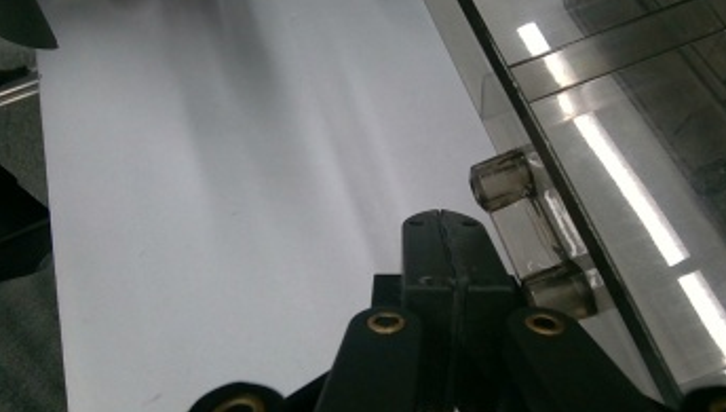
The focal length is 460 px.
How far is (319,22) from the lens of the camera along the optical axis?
22.7 cm

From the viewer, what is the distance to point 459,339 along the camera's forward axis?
0.07m

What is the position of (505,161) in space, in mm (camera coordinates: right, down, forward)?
(28, -9, 90)

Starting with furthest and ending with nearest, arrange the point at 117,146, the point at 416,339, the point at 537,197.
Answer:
1. the point at 117,146
2. the point at 537,197
3. the point at 416,339

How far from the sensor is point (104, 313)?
0.18 m

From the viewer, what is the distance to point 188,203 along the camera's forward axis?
0.651ft

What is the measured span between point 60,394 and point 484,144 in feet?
0.85

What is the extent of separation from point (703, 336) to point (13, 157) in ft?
4.40

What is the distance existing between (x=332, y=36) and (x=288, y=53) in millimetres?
23

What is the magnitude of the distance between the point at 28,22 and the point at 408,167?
0.416ft

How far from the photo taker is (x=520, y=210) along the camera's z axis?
3.27 inches

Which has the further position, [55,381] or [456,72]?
[55,381]

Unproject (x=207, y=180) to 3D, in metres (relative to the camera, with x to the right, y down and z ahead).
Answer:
(-0.066, -0.011, 0.202)

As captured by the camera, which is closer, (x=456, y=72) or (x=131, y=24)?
(x=456, y=72)

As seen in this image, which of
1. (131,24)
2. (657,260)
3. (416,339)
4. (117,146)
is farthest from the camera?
(131,24)

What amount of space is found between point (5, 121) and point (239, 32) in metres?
1.23

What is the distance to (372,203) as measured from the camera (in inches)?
7.30

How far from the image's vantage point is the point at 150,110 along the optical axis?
22.1 cm

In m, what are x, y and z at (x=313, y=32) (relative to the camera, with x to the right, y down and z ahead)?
(-0.023, -0.084, 0.225)

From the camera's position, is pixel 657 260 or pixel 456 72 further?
pixel 456 72

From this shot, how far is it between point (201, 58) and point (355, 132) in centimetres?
9.0

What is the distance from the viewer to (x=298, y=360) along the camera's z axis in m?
0.17

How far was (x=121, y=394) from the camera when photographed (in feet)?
0.56
